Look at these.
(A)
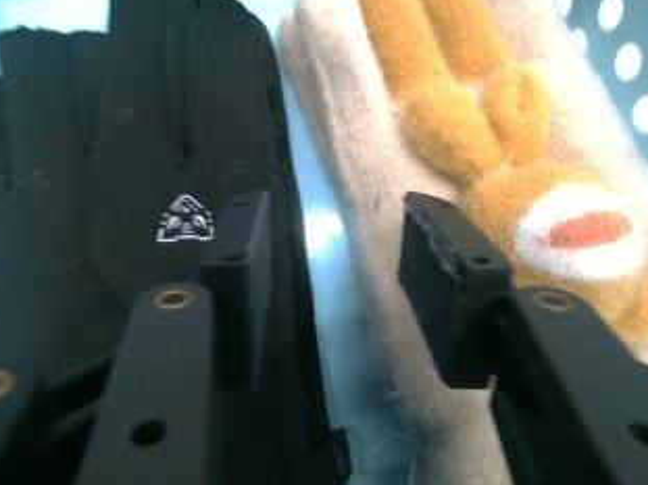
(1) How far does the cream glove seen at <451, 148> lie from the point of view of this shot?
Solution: roughly 105 millimeters
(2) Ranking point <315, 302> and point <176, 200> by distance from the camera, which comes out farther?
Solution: point <315, 302>
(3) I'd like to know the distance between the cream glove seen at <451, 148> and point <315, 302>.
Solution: roughly 65 millimeters
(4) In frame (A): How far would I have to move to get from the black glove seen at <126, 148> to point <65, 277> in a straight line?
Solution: roughly 37 millimeters
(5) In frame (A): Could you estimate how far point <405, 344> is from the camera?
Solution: roughly 109 millimeters
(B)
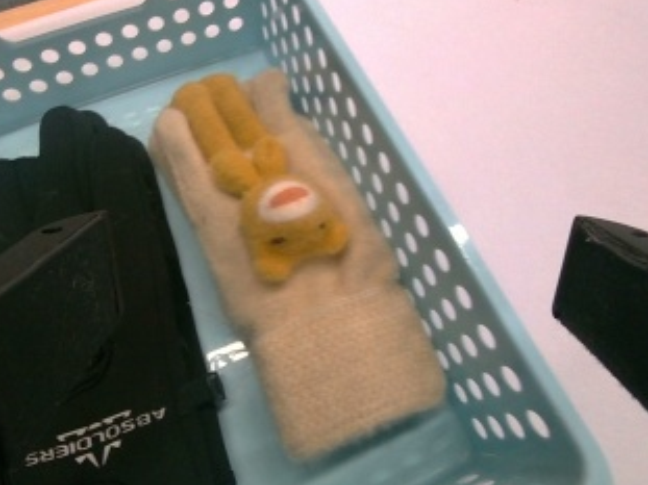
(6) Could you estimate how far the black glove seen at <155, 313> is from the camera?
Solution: roughly 192 millimeters
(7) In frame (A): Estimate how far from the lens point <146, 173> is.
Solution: roughly 118 millimeters
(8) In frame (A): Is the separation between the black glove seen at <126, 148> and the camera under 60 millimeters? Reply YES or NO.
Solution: NO
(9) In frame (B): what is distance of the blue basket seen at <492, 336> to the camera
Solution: roughly 150 millimeters
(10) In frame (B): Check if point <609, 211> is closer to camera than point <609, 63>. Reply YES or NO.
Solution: YES
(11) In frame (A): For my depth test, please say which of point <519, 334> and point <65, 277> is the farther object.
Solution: point <65, 277>
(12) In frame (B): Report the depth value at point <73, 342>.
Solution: roughly 76 millimeters
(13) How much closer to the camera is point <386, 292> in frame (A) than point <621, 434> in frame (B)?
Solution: 97 millimeters
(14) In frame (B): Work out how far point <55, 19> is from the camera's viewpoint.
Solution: roughly 284 millimeters
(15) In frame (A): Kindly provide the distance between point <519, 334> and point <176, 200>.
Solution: roughly 88 millimeters
